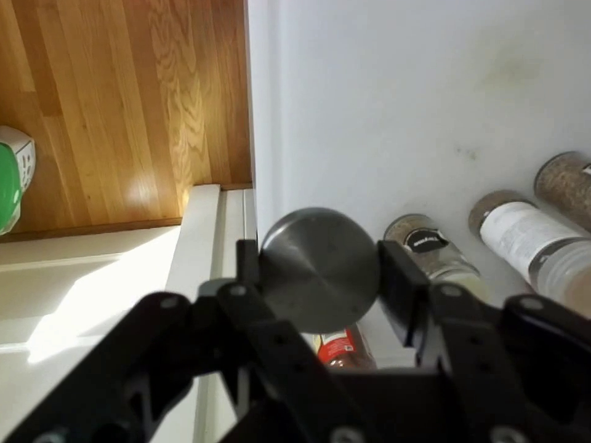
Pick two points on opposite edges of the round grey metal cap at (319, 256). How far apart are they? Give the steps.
Real size ≈ 4.4 cm
Edges: (319, 208), (319, 333)
Apparent size = 333 - 208 = 125 px
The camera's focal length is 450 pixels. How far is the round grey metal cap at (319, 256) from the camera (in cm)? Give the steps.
Depth = focal length * real size / apparent size = 450 * 4.4 / 125 = 15.8 cm
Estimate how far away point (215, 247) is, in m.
1.017
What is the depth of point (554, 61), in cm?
30.3
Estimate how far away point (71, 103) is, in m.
1.292
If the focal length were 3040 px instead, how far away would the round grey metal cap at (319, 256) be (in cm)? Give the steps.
Depth = focal length * real size / apparent size = 3040 * 4.4 / 125 = 107.0 cm
